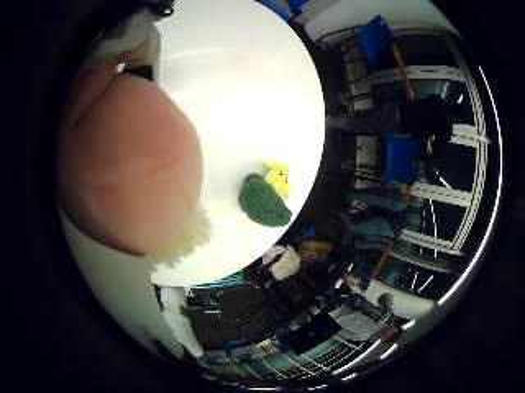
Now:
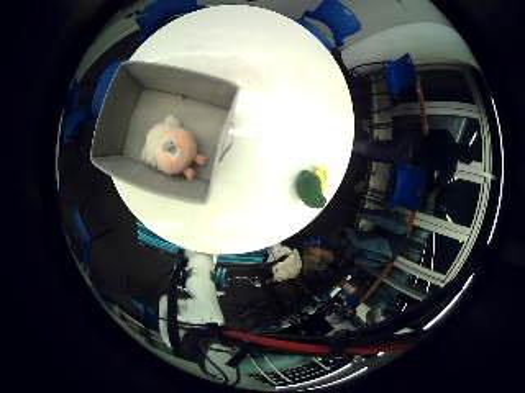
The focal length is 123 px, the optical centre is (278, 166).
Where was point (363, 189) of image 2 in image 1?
[351, 166]
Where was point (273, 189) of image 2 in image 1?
[209, 212]
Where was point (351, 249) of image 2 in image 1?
[349, 235]
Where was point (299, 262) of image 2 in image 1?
[296, 257]
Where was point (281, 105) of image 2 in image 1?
[191, 89]
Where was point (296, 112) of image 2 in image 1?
[217, 91]
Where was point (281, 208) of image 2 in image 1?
[231, 233]
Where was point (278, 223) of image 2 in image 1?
[234, 250]
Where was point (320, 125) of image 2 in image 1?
[265, 101]
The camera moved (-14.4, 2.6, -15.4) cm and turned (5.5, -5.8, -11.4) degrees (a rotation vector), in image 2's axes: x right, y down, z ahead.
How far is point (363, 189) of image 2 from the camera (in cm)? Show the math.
In image 1: (351, 166)
Lens distortion: too large to triangulate
Estimated depth ≈ 202.8 cm
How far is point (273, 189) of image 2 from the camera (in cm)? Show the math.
In image 1: (209, 212)
Lens distortion: too large to triangulate
Estimated depth ≈ 42.1 cm
